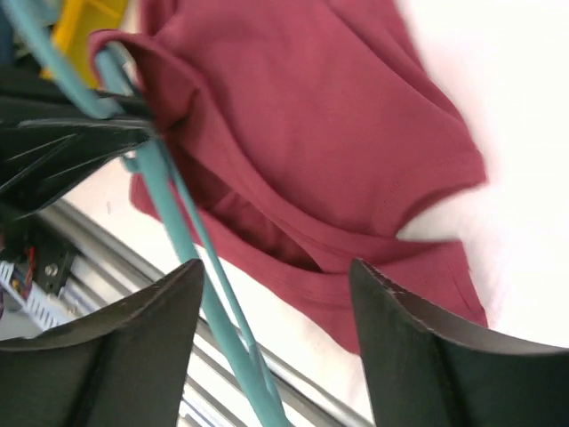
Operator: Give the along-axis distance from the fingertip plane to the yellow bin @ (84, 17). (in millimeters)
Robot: Approximately 289 mm.
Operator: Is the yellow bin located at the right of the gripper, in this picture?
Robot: No.
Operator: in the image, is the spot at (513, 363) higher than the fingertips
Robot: No.
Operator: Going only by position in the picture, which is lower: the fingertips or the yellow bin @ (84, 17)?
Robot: The fingertips.
